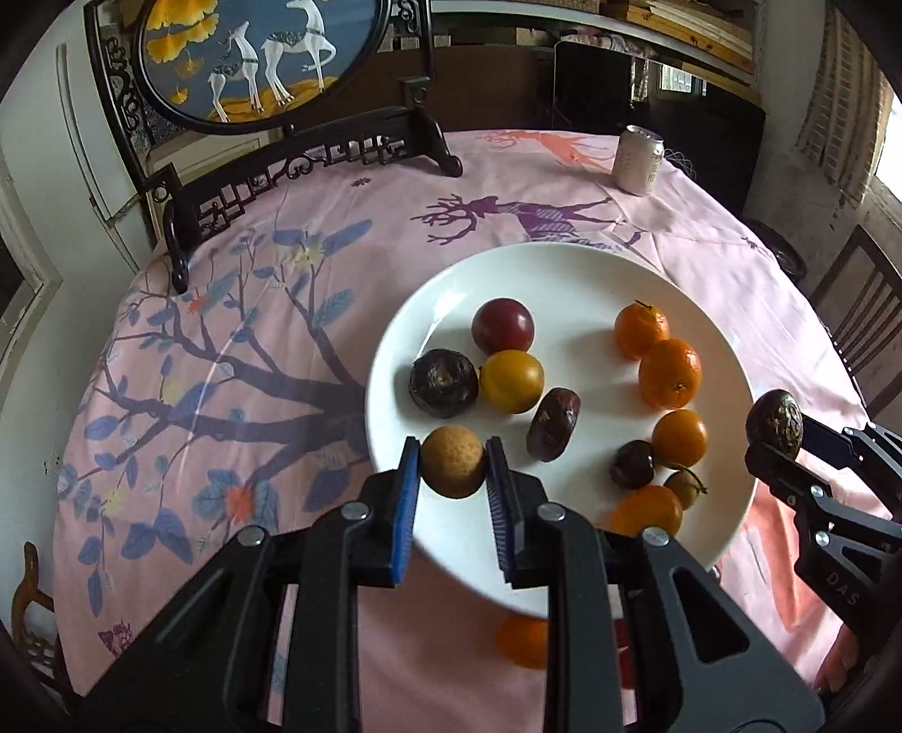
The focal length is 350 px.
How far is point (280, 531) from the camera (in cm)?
16.7
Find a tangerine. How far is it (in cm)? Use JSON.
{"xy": [671, 365], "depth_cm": 17.8}
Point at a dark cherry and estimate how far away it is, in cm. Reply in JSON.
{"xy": [502, 324], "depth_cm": 20.4}
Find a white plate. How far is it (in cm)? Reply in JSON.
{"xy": [574, 288], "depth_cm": 25.6}
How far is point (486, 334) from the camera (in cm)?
20.8
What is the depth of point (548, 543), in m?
0.07
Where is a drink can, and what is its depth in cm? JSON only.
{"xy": [640, 151], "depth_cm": 33.8}
